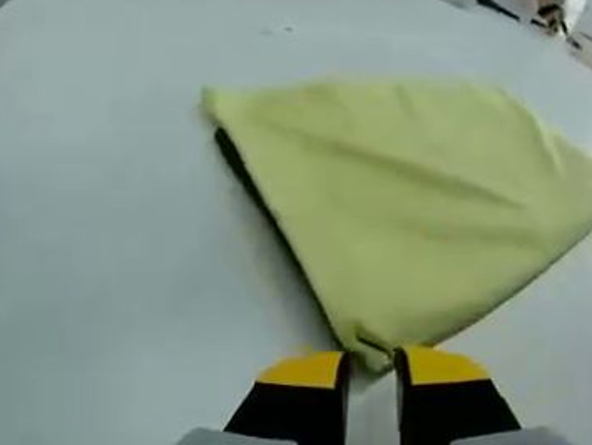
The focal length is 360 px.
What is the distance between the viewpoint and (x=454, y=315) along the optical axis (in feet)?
0.495

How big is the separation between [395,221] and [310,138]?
0.082m

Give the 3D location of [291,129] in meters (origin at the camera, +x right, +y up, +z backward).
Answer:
(-0.004, 0.060, -0.227)

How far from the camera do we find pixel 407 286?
6.18 inches

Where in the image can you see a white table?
(32,241)

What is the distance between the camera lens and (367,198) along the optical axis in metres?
0.185

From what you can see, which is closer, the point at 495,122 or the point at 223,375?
the point at 223,375

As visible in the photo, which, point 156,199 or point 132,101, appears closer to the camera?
point 156,199

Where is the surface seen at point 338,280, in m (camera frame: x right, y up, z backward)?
(0.018, -0.025, -0.154)

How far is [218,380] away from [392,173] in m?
0.144

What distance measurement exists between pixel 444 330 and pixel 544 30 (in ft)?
5.832

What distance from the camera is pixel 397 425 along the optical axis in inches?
4.70

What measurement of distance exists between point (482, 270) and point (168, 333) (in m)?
0.155

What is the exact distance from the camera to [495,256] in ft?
0.568

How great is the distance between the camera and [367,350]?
0.445 ft

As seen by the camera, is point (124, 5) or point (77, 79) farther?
point (124, 5)

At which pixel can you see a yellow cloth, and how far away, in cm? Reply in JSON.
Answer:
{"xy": [408, 199], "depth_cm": 18.7}

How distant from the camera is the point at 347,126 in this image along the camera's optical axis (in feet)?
0.764

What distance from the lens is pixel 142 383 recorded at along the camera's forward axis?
11.9 cm
